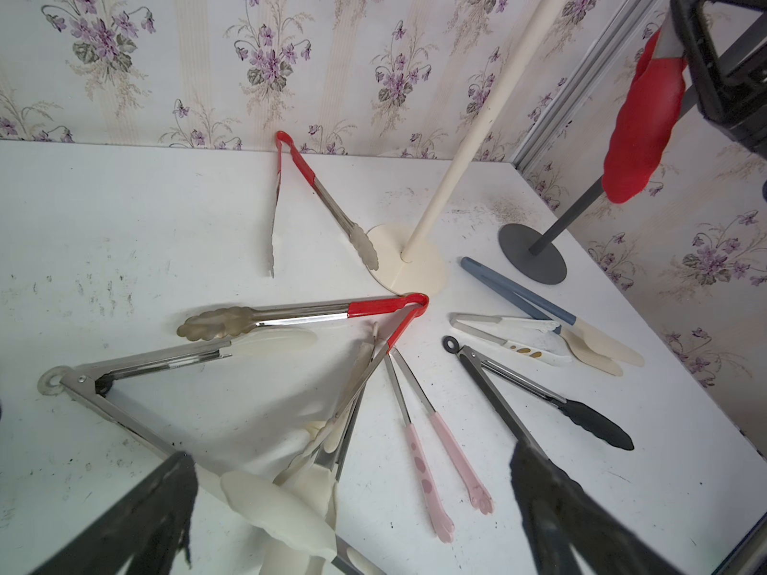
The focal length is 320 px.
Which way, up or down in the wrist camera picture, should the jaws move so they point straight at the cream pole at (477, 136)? up
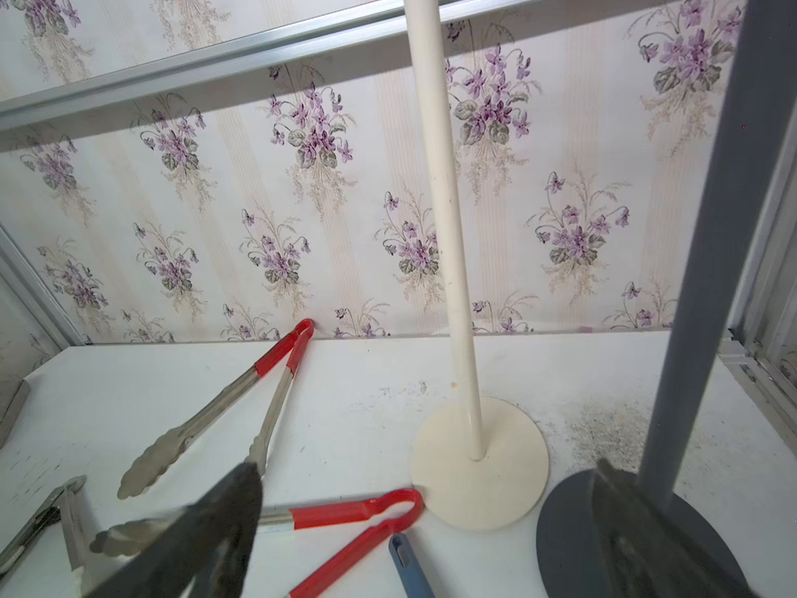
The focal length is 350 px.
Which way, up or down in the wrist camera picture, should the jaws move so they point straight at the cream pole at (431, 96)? up
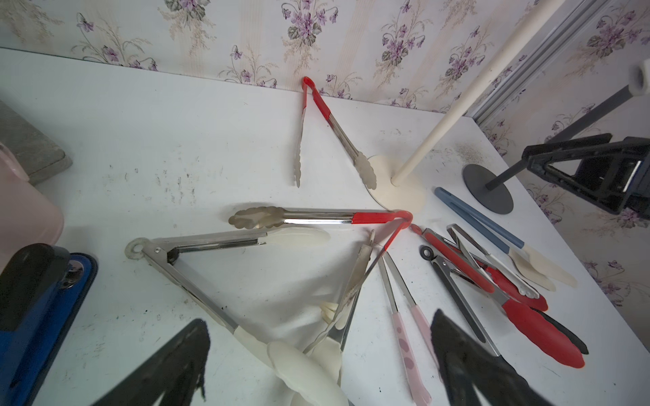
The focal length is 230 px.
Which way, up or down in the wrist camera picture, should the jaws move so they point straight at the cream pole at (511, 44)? up
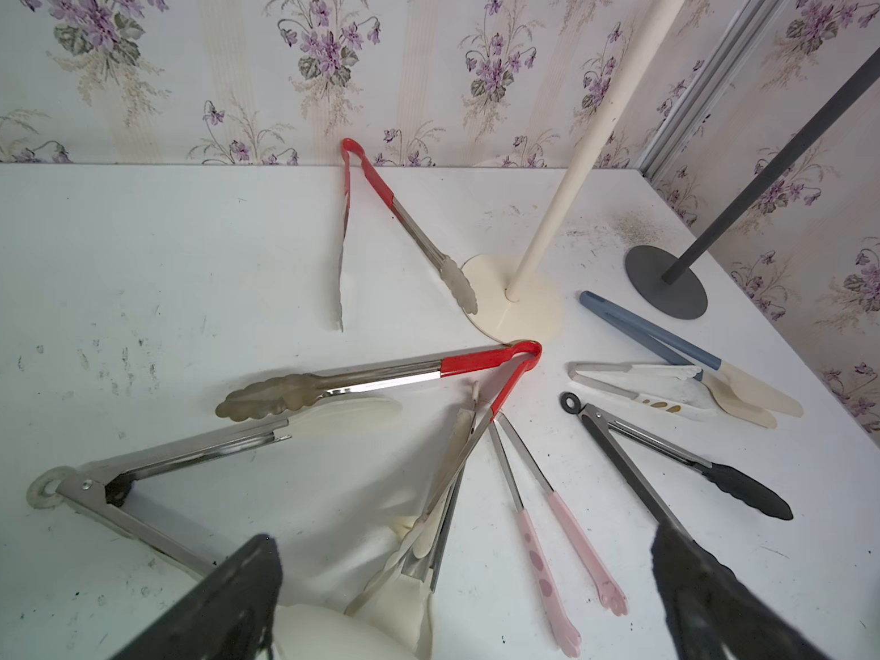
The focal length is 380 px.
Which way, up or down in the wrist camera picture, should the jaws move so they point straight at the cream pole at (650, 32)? up
